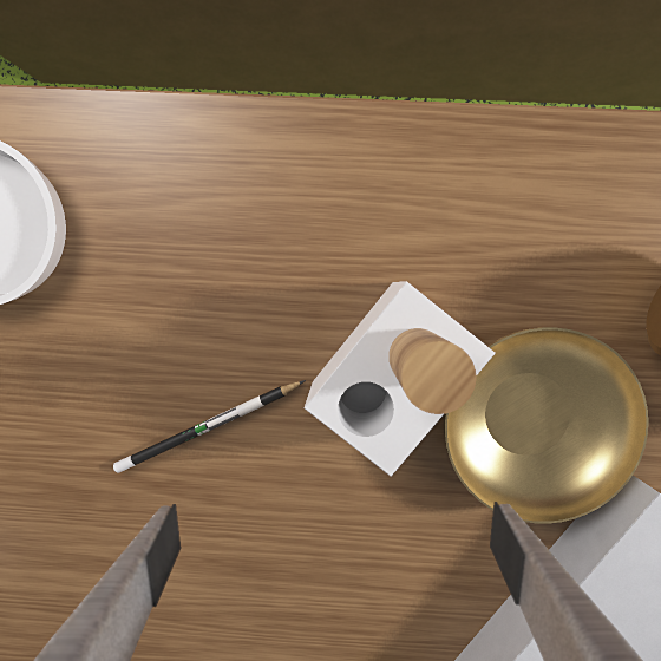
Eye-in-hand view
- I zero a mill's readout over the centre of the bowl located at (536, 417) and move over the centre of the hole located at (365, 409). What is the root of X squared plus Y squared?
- 10.9 cm
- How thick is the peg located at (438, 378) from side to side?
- 2.9 cm
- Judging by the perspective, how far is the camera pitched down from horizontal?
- 84 deg
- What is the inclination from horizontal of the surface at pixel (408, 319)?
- 0 deg
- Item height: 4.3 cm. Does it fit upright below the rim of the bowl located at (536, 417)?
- No
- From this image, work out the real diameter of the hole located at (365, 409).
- 2.9 cm
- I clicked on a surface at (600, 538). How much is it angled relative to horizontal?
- 90 deg
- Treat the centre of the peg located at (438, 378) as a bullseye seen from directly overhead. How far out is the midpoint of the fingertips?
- 4.4 cm
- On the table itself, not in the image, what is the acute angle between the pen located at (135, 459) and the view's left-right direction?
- 25 deg
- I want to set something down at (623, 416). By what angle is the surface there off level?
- 49 deg
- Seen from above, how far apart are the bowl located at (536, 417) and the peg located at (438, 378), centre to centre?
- 9.4 cm
